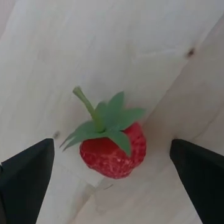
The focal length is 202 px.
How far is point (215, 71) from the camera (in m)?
0.095
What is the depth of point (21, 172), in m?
0.070
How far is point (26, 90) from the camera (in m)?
0.114
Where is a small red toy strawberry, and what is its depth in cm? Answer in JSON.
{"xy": [112, 147], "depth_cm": 9.1}
